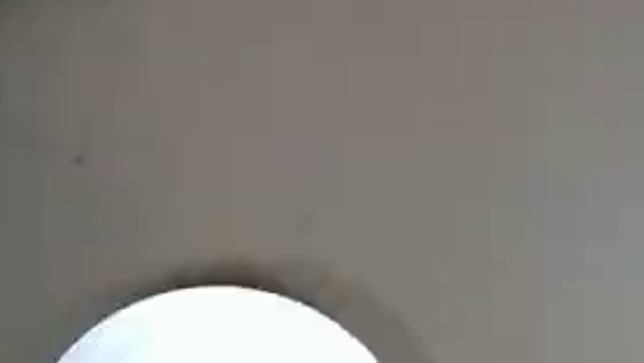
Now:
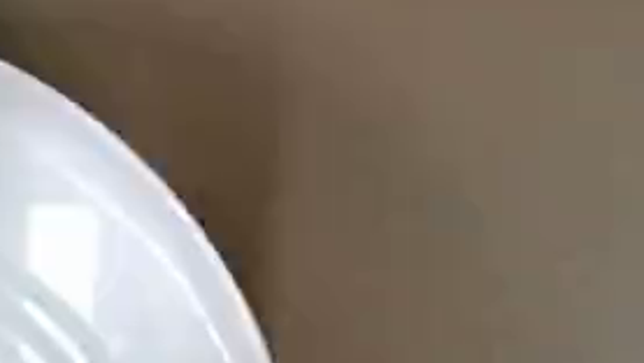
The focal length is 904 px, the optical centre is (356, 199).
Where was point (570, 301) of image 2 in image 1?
[476, 270]
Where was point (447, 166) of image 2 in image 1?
[410, 216]
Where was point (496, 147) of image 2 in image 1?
[431, 205]
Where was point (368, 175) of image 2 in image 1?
[375, 226]
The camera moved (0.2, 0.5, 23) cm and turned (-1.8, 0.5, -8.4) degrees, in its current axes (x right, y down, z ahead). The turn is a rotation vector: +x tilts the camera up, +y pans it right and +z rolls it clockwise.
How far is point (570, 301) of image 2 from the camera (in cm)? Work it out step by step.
In image 1: (476, 270)
Lens distortion: small
With the camera's turn undone = (476, 270) rotated by (1.8, -0.5, 8.4) degrees = (458, 258)
Parallax in x = 458 − 570 = -112 px
Pixels from centre = 458 − 356 = 102 px
Depth = (focal length × move right − pixels from centre × move ahead) ÷ parallax = (904 × 0.2 − 102 × 23) ÷ (-112) = (180.8 − 2346) ÷ (-112) = -2165.2 ÷ (-112) = 19.3 cm
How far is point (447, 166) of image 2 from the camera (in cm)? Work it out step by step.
In image 1: (410, 216)
Lens distortion: small
With the camera's turn undone = (410, 216) rotated by (1.8, -0.5, 8.4) degrees = (401, 195)
Parallax in x = 401 − 447 = -46 px
Pixels from centre = 401 − 356 = 45 px
Depth = (focal length × move right − pixels from centre × move ahead) ÷ parallax = (904 × 0.2 − 45 × 23) ÷ (-46) = (180.8 − 1035) ÷ (-46) = -854.2 ÷ (-46) = 18.6 cm
